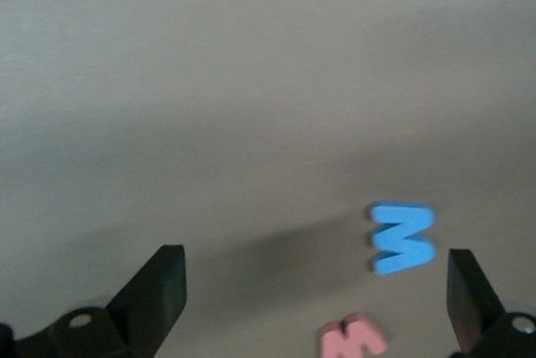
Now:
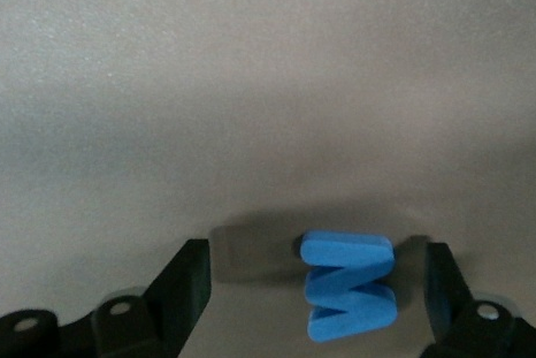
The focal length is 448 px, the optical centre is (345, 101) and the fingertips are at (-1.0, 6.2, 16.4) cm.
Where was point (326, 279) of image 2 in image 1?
[388, 232]
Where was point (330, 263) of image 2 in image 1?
[392, 220]
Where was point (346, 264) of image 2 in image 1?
[402, 221]
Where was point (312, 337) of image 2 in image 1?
[380, 270]
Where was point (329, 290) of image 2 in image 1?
[390, 239]
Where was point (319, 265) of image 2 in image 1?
[385, 222]
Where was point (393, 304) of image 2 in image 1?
[433, 248]
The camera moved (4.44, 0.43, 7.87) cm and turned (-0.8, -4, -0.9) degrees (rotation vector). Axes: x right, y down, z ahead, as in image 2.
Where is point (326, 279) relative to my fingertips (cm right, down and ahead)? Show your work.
Same point in image 1: (388, 232)
Lens distortion: small
With the camera's turn undone = (388, 232) rotated by (0.8, 4, 0.9) degrees = (418, 227)
Disparity in x = 418 − 326 = 92 px
Pixels from centre = 418 − 345 = 73 px
Depth = (focal length × move right − pixels from centre × move ahead) / disparity = (448 × 4.44 − 73 × 7.87) / 92 = (1989.12 − 574.51) / 92 = 1414.61 / 92 = 15.4 cm
Right of the camera = (x − centre x) × depth / focal length = (326 − 345) × 15.4 / 448 = -0.7 cm
Down from the camera = (y − centre y) × depth / focal length = (279 − 101) × 15.4 / 448 = 6.1 cm
From the fingertips = (right, down, depth) − fingertips = (-0.7, 6.1, 15.4) − (-1.0, 6.2, 16.4) = (0.3, -0.1, -1.0) cm
Between the fingers? yes
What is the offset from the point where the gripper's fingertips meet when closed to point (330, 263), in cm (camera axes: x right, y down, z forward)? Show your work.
Same point in image 1: (392, 220)
Lens distortion: small
With the camera's turn undone = (392, 220) rotated by (0.8, 4, 0.9) degrees = (422, 215)
Disparity in x = 422 − 330 = 92 px
Pixels from centre = 422 − 345 = 77 px
Depth = (focal length × move right − pixels from centre × move ahead) / disparity = (448 × 4.44 − 77 × 7.87) / 92 = (1989.12 − 605.99) / 92 = 1383.13 / 92 = 15.0 cm
Right of the camera = (x − centre x) × depth / focal length = (330 − 345) × 15.0 / 448 = -0.5 cm
Down from the camera = (y − centre y) × depth / focal length = (263 − 101) × 15.0 / 448 = 5.4 cm
From the fingertips = (right, down, depth) − fingertips = (-0.5, 5.4, 15.0) − (-1.0, 6.2, 16.4) = (0.5, -0.8, -1.4) cm
Between the fingers? yes
